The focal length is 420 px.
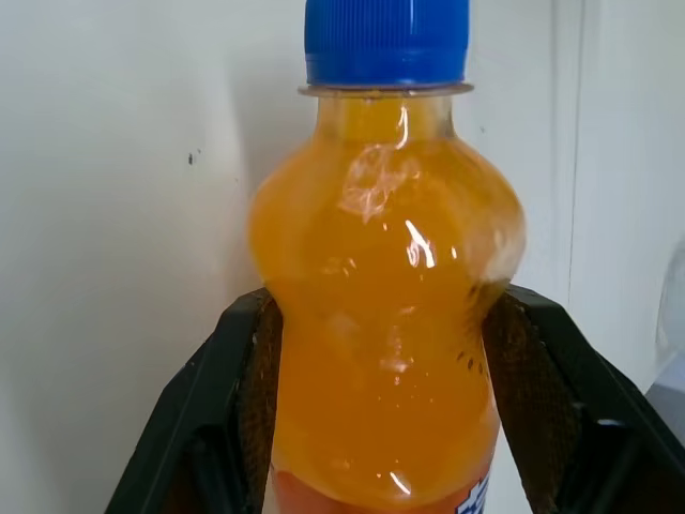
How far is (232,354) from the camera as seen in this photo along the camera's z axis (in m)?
0.07

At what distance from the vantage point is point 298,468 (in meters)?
0.10

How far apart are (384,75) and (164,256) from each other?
0.240 ft

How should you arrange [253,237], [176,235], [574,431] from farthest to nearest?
[176,235]
[253,237]
[574,431]

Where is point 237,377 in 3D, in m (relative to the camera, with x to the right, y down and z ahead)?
(-0.016, 0.019, 0.065)

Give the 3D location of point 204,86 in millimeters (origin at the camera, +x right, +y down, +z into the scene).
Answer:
(-35, -45, 110)

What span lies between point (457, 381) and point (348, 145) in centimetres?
5.3

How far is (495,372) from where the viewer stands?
90 millimetres

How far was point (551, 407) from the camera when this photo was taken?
0.07 metres

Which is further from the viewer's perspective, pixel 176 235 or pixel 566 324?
pixel 176 235

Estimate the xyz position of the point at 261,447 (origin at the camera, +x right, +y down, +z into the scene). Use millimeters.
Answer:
(-14, 34, 75)

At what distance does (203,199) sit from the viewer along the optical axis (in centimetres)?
11.5

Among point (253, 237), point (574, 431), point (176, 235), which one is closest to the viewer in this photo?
point (574, 431)

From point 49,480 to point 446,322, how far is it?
101 millimetres

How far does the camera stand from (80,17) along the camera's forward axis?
0.09 m

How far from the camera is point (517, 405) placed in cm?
8.0

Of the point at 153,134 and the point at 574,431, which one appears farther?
the point at 153,134

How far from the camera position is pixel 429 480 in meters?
0.09

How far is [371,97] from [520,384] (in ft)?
0.19

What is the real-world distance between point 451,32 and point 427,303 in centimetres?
4.7

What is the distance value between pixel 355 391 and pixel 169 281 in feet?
0.19

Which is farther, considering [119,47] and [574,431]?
[119,47]

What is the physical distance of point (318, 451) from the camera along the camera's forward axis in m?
0.09
